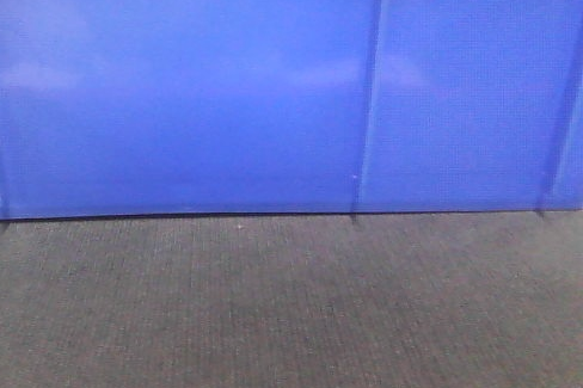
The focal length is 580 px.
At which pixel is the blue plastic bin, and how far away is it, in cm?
(66, 43), 28.3 cm
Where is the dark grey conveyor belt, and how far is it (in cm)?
(407, 312), 25.8 cm
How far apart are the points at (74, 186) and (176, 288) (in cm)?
8.4
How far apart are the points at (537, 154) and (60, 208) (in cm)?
26.0
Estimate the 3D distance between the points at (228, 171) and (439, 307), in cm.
12.1
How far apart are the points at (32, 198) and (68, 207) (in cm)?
2.0
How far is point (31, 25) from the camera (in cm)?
28.1
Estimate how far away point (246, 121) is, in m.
0.30
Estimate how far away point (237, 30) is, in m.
0.28
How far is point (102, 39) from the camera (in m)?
0.28
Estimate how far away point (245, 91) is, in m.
0.29
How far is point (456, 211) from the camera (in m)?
0.33
